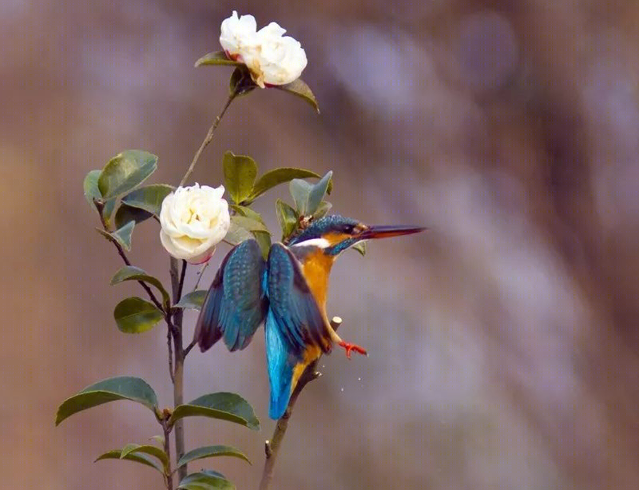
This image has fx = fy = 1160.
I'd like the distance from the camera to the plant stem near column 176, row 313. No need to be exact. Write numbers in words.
Seventy-two centimetres.
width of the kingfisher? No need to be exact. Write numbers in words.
Ten centimetres.
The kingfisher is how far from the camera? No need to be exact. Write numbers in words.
Sixty-five centimetres.
